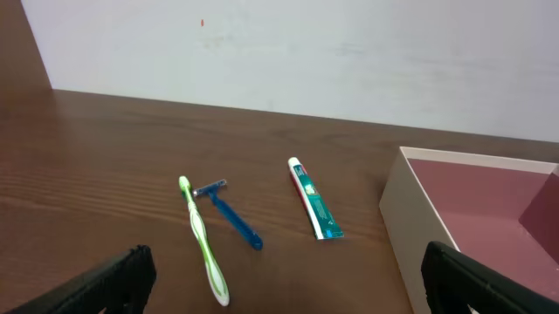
From the wrist cam's point of view, where is the toothbrush near (216, 279) relative to the gripper's aim, horizontally and vertically? A rough figure will do.
left by 59 millimetres, down by 139 millimetres
L/R offset to the toothpaste near (327, 228) from the tips? A rough figure will do.
right by 52 millimetres
How far is the blue razor near (208, 191) beyond where the jaws currently end, along the gripper axis? A rough figure will do.
241 millimetres
Which direction and how far sideways to align the fingertips with the blue razor near (208, 191)? A rough figure will do.
left by 95 millimetres
The toothpaste near (327, 228): how far in front of the fingers, along the direction the hand points? A rough figure will do.
185 millimetres
How far back from the lens is the toothbrush near (216, 279)? A rough figure will do.
255 millimetres
